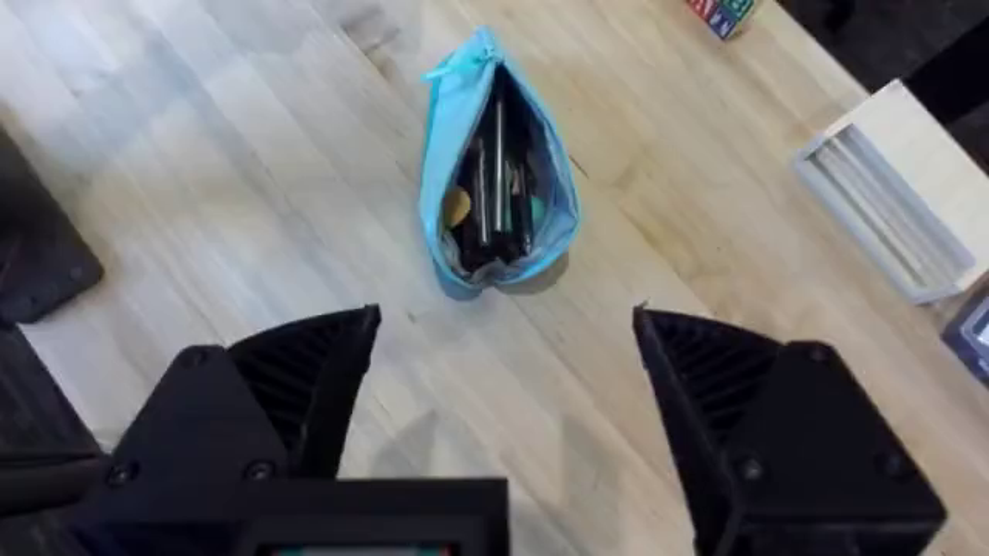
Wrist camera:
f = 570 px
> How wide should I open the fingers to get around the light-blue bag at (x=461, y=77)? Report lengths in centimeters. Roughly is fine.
11
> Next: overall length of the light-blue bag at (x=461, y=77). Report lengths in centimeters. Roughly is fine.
20
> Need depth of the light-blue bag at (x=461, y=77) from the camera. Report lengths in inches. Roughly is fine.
18
